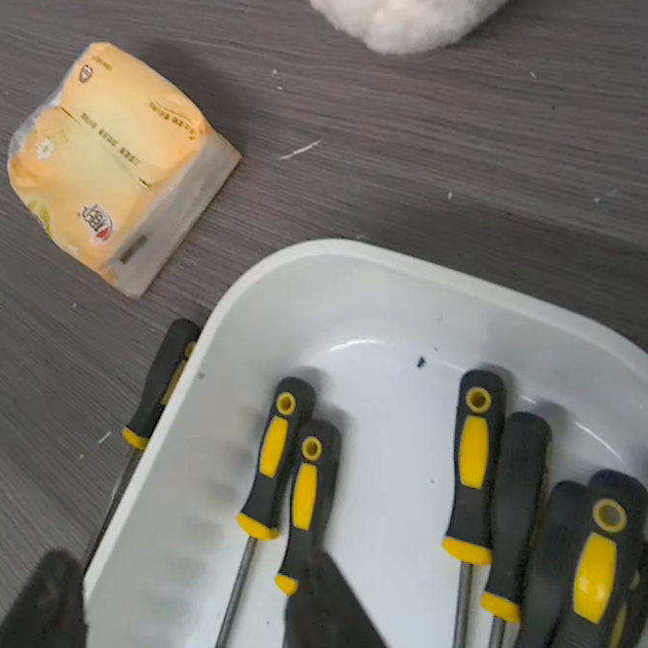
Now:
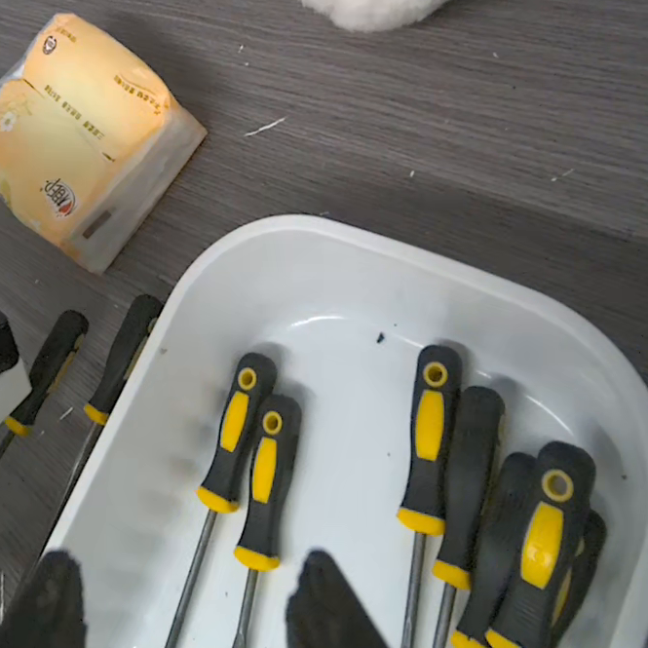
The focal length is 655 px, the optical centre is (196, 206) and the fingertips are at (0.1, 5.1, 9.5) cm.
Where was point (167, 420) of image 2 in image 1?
[205, 445]
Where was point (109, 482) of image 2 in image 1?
[148, 508]
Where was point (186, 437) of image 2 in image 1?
[225, 462]
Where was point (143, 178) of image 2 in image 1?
[179, 203]
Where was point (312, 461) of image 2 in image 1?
[354, 488]
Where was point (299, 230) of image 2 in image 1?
[336, 254]
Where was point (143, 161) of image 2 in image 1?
[179, 186]
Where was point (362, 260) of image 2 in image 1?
[401, 284]
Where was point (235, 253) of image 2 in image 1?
[272, 278]
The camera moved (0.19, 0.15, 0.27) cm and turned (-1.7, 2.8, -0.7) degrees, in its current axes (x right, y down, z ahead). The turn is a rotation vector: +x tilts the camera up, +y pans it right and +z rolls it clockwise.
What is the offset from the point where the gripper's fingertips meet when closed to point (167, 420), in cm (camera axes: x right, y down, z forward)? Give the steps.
In image 1: (205, 445)
Lens distortion: small
With the camera's turn undone = (205, 445) rotated by (1.7, -2.8, 0.7) degrees = (170, 423)
Shift in x = 170 - 167 = 3 px, too small to triangulate
Estimated depth ≈ 25.6 cm
Right of the camera ≈ -1.1 cm
Down from the camera ≈ 7.8 cm
Offset = (right, down, depth) - fingertips = (-1.1, 7.8, 25.6) - (0.1, 5.1, 9.5) = (-1.2, 2.7, 16.1) cm
If I closed now, would that point be between the fingertips? no
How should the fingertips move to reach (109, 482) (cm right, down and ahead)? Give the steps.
In image 1: (148, 508)
Lens distortion: small
With the camera's turn undone = (148, 508) rotated by (1.7, -2.8, 0.7) degrees = (113, 485)
Shift in x = 113 - 109 = 4 px, too small to triangulate
Estimated depth ≈ 24.1 cm
Right of the camera ≈ -3.2 cm
Down from the camera ≈ 9.5 cm
Offset = (right, down, depth) - fingertips = (-3.2, 9.5, 24.1) - (0.1, 5.1, 9.5) = (-3.3, 4.4, 14.6) cm
If I closed now, would that point be between the fingertips? no
